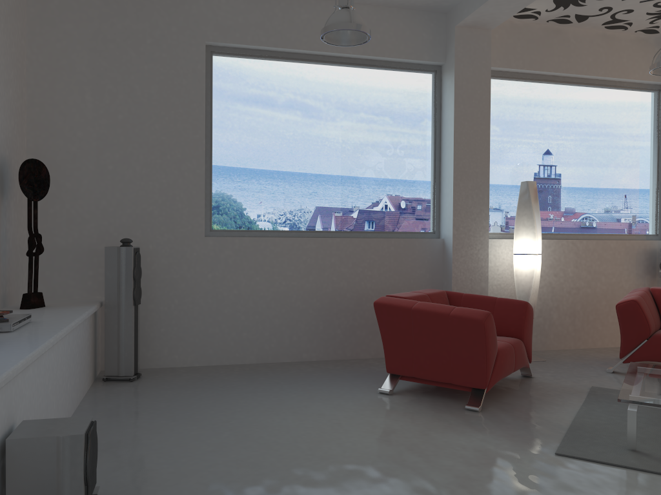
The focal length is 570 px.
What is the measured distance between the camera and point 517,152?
6213 mm

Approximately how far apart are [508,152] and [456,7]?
1.60 meters

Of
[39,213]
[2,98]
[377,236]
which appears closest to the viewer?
[2,98]

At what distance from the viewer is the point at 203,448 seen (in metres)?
3.24

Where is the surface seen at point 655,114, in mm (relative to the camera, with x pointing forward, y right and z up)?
(6642, 3771, 1547)

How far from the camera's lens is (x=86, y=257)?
5051 mm

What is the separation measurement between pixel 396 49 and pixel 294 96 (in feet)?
3.72

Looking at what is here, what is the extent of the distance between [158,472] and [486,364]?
2298mm

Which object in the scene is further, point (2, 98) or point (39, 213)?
point (39, 213)

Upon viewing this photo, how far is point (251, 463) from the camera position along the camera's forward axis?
119 inches

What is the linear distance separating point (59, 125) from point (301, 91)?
2.22 metres

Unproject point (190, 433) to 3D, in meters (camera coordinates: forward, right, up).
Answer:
(3.49, -0.85, -1.13)

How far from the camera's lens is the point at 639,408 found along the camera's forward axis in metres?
4.03

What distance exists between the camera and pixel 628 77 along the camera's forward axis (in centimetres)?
639

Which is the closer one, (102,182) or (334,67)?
(102,182)

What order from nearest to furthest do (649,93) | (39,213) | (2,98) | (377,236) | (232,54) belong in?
(2,98) → (39,213) → (232,54) → (377,236) → (649,93)

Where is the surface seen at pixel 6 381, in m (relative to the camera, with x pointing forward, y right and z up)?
(2.26, -1.28, -0.53)

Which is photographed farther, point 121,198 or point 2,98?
point 121,198

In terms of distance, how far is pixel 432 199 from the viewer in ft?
19.6

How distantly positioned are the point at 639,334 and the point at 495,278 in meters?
1.48

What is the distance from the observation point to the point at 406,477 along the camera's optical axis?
9.42 feet

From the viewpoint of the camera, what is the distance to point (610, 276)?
638cm

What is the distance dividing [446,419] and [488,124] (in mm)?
3200
